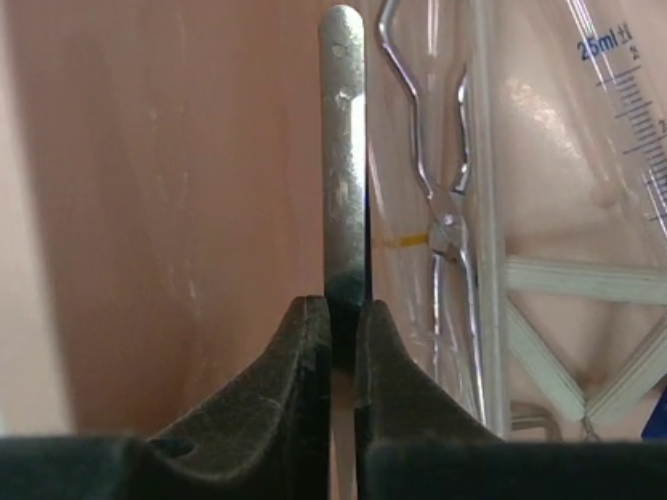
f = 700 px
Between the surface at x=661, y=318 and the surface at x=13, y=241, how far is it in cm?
Estimated: 16.6 cm.

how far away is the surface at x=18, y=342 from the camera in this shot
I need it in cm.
Depth: 9.2 cm.

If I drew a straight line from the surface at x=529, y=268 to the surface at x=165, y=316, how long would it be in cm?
Roughly 12.2 cm.

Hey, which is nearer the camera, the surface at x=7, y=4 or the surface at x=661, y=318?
Closer: the surface at x=7, y=4

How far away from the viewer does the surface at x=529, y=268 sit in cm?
Close to 20.3 cm.

